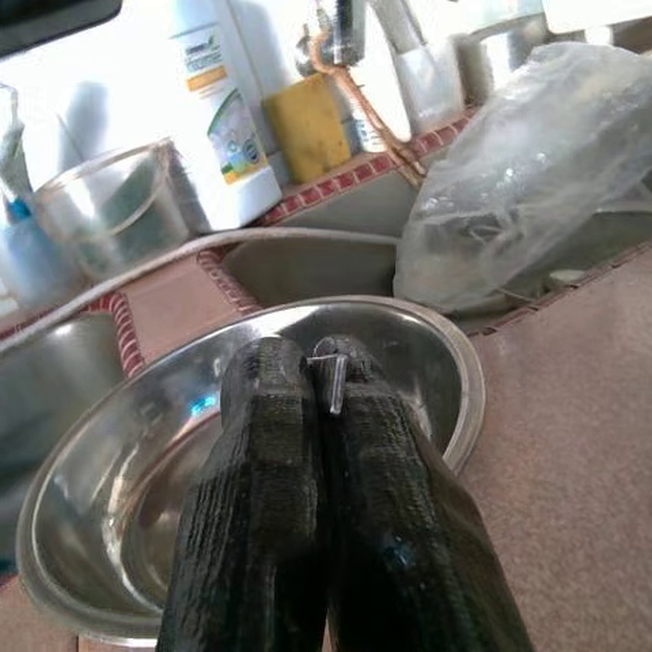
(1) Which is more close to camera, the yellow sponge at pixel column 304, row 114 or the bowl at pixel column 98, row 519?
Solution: Pretty sure it's the bowl.
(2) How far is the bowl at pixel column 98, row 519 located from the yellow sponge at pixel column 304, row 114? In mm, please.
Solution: My estimate is 462 millimeters.
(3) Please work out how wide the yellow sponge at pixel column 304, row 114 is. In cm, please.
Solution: Best guess: 6.7 centimeters.
